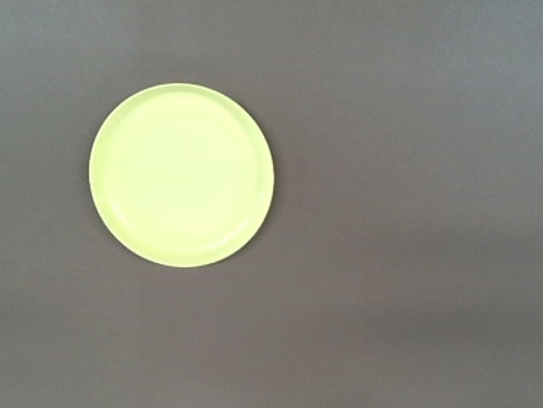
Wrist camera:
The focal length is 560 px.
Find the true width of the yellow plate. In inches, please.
7.3 inches.
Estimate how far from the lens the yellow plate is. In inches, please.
22.4 inches.
